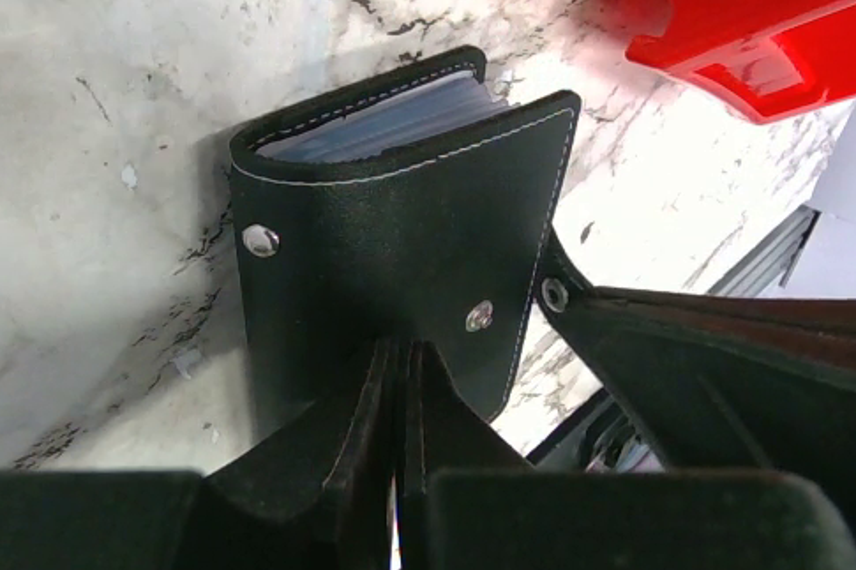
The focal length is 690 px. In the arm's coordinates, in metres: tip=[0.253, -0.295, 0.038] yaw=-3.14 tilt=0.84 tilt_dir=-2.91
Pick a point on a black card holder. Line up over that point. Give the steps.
Black card holder: at (413, 242)
Spot straight below the gripper: (318, 301)
Error right in the picture ≈ 0.005 m
Error up in the picture ≈ 0.028 m
Picture right, in the arm's axes = (cos(yaw), sin(yaw)) = (cos(-3.14), sin(-3.14)) = (-1.000, -0.002)
Picture up, in the arm's axes = (-sin(yaw), cos(yaw)) = (0.002, -1.000)
Move = error right · picture right + error up · picture up = 0.005 · (-1.000, -0.002) + 0.028 · (0.002, -1.000) = (-0.005, -0.028) m
New position = tip + move = (0.253, -0.295) + (-0.005, -0.028) = (0.248, -0.323) m
Length of the move = √((-0.005)² + (-0.028)²) = 0.028 m
Already lined up (within 0.02 m)? 0.028 ≥ 0.02, so no
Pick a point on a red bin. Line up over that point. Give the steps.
Red bin: at (802, 9)
Spot straight below the gripper: (318, 301)
Error right in the picture ≈ 0.090 m
Error up in the picture ≈ 0.059 m
Picture right, in the arm's axes = (cos(yaw), sin(yaw)) = (cos(-3.14), sin(-3.14)) = (-1.000, -0.002)
Picture up, in the arm's axes = (-sin(yaw), cos(yaw)) = (0.002, -1.000)
Move = error right · picture right + error up · picture up = 0.090 · (-1.000, -0.002) + 0.059 · (0.002, -1.000) = (-0.090, -0.059) m
New position = tip + move = (0.253, -0.295) + (-0.090, -0.059) = (0.163, -0.354) m
Length of the move = √((-0.090)² + (-0.059)²) = 0.108 m
Already lined up (within 0.02 m)? 0.108 ≥ 0.02, so no
